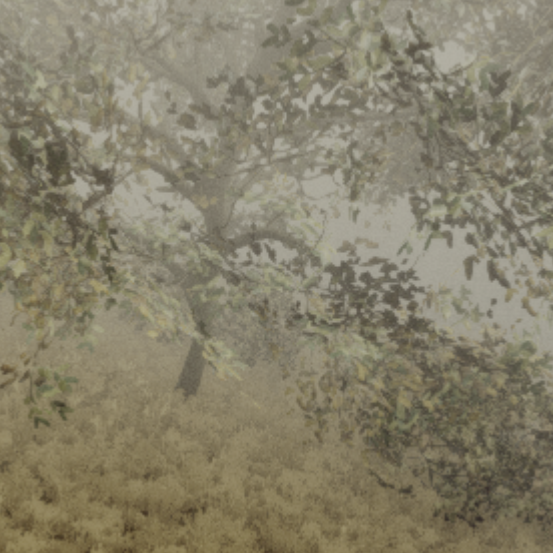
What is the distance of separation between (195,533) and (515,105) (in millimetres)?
6386

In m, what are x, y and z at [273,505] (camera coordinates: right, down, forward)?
(-0.06, 3.66, 9.83)

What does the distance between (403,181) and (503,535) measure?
7413 millimetres

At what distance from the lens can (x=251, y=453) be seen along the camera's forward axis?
12023mm

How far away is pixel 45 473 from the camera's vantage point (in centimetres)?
880

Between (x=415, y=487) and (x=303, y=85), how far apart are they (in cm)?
774

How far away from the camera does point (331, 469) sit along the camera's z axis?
41.7 ft

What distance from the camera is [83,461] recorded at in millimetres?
9251

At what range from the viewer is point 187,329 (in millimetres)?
8487

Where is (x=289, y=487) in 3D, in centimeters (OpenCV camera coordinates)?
(20, 372, 1089)

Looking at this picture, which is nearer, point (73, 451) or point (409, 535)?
point (73, 451)

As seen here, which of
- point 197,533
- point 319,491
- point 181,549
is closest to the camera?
point 181,549

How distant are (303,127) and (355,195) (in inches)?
217

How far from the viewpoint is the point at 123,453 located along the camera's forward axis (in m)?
9.86

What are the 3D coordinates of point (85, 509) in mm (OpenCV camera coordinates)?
(-2591, 3163, 8086)

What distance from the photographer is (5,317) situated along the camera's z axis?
53.8 feet

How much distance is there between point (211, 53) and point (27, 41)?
25.0 ft

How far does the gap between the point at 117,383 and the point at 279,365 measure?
631 centimetres

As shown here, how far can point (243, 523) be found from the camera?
357 inches

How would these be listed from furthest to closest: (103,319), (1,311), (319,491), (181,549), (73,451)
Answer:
(103,319)
(1,311)
(319,491)
(73,451)
(181,549)

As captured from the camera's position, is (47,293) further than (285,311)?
No

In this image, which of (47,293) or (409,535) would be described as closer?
(47,293)

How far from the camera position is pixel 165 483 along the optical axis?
31.7 ft
